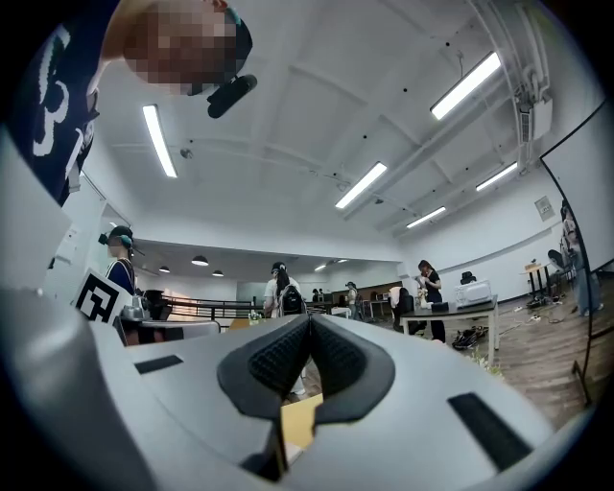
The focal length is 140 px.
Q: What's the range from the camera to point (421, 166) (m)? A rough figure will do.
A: About 2.57 m.
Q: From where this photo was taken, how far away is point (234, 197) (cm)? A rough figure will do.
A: About 347 cm.
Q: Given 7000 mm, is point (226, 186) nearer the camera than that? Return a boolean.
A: True
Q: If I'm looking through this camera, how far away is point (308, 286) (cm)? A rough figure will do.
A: About 670 cm.
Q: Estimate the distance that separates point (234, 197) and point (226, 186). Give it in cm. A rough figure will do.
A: About 37 cm.
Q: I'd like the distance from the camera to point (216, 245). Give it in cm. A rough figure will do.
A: About 292 cm.
